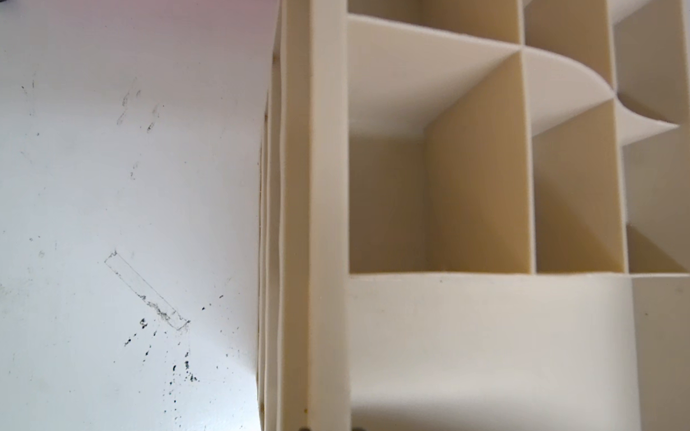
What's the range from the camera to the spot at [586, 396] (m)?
0.154 meters

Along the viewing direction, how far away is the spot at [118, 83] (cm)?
33.5 centimeters

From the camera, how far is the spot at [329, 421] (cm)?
7.6 centimeters

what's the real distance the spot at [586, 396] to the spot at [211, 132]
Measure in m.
0.331 meters

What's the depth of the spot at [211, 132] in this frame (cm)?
35.1 centimeters

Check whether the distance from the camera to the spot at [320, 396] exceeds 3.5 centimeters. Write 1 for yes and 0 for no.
1

